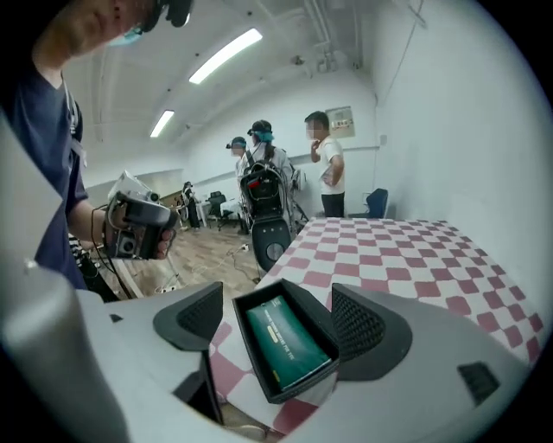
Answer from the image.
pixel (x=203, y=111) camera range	93.3 inches
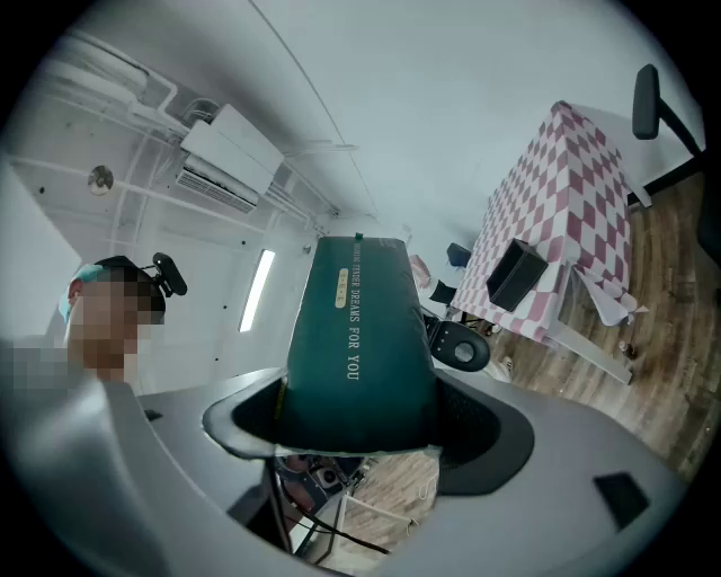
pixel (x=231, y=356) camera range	100.8 inches
